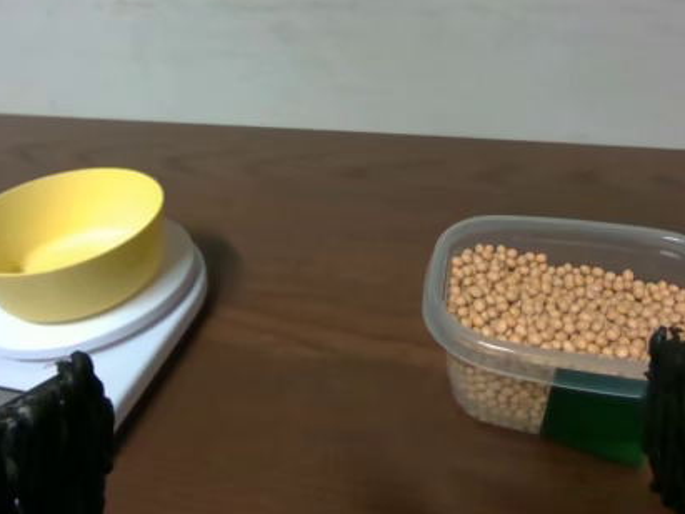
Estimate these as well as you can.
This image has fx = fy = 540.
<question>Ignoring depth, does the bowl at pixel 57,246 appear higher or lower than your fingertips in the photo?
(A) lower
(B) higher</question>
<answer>B</answer>
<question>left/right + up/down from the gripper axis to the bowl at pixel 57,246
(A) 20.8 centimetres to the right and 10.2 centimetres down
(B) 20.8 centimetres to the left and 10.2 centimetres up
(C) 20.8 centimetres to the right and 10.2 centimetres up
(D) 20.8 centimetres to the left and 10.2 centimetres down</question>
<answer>D</answer>
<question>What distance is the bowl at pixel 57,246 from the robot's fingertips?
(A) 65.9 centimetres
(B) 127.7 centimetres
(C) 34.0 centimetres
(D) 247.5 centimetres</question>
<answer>C</answer>
